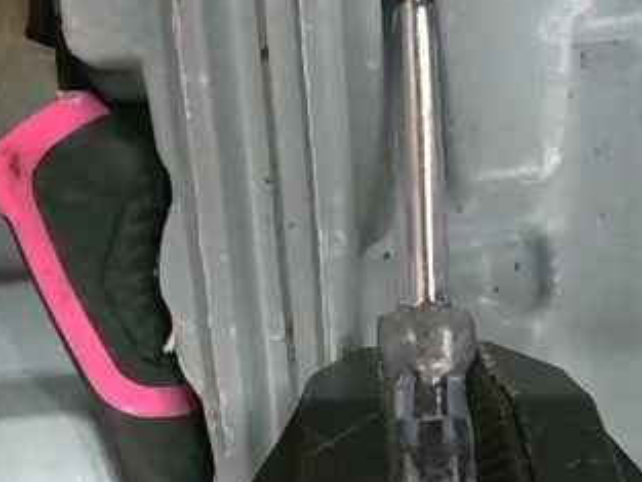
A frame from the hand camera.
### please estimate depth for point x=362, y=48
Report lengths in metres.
0.102

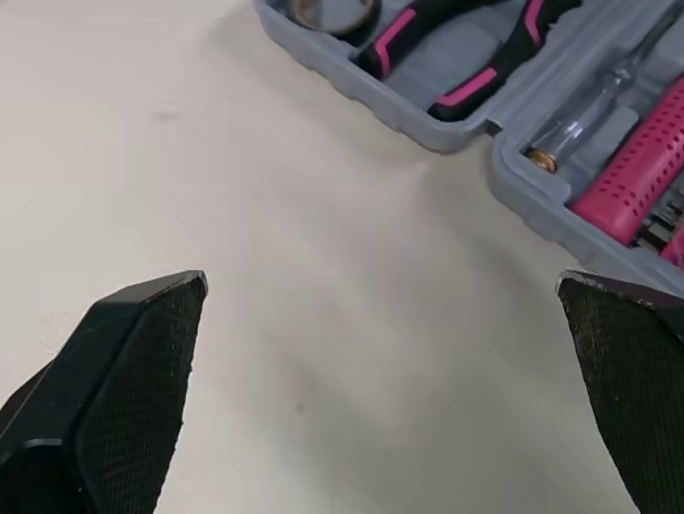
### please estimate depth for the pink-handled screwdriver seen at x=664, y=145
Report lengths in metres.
0.194

